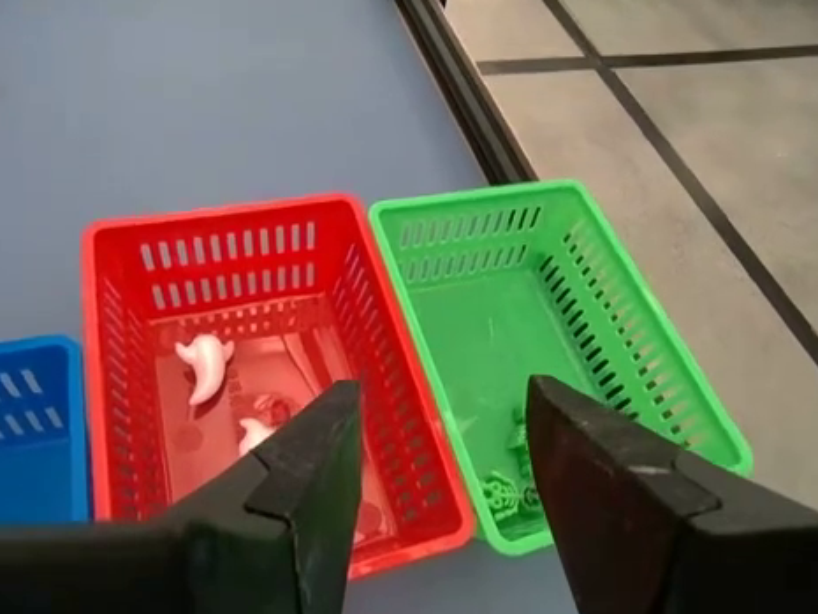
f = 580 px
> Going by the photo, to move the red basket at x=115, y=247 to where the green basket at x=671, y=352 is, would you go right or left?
Right.
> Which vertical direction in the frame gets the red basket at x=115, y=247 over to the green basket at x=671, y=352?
Down.
